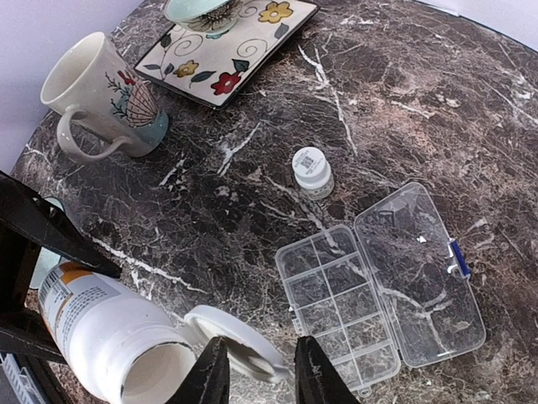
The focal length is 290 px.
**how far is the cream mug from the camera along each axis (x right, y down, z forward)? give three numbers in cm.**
[-15.4, -10.3, 21.4]

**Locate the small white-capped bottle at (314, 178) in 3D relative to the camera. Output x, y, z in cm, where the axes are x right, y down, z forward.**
[3.9, -1.8, 21.0]

